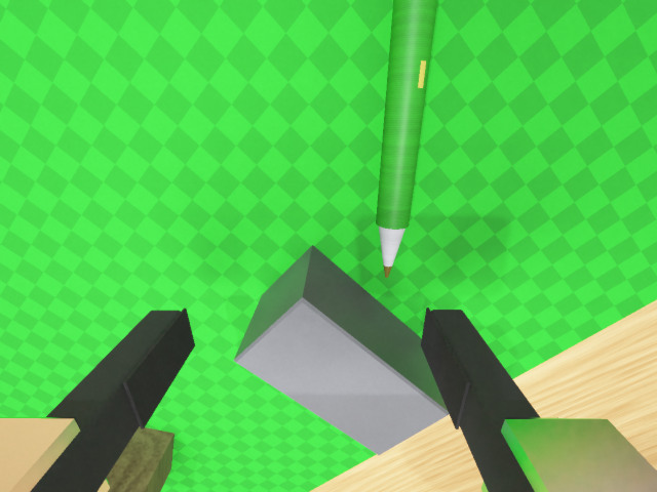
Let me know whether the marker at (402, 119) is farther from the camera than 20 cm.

No.

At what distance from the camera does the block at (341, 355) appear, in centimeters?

About 10.9 cm.

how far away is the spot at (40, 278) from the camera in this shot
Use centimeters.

Estimated at 15.6 cm.

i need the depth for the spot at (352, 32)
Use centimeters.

It's 10.8 cm away.

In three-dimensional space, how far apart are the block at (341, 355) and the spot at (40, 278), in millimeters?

That's roughly 174 mm.

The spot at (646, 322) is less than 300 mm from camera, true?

Yes.

